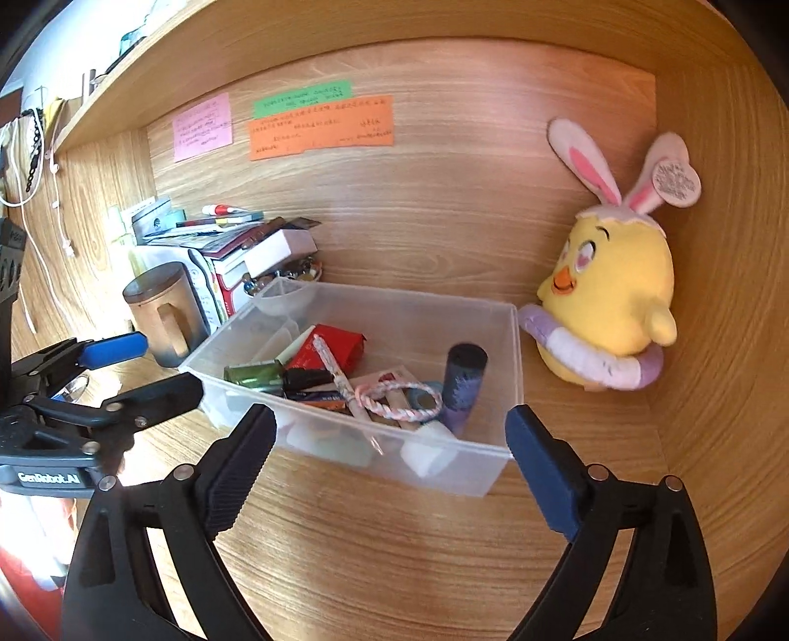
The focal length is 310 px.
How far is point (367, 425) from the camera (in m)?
0.170
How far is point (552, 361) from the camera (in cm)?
26.2
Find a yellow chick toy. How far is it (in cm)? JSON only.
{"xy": [601, 326], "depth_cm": 20.3}
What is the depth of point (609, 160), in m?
0.237
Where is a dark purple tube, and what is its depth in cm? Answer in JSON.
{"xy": [467, 359], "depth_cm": 18.8}
